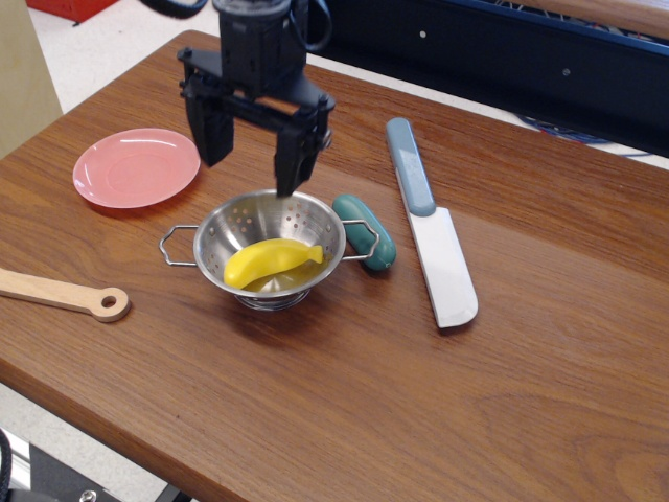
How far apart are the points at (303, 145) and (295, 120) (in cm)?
1.4
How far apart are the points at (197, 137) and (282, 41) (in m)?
0.09
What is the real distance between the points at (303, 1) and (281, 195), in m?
0.11
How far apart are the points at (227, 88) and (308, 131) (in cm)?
6.7
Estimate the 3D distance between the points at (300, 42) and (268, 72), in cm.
3.3
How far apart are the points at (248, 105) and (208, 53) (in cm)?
3.8
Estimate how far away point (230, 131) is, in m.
0.40
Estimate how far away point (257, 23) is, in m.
0.32
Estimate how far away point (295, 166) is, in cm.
35.9
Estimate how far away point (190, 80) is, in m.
0.38
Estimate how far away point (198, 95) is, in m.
0.36
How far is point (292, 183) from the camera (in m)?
0.37
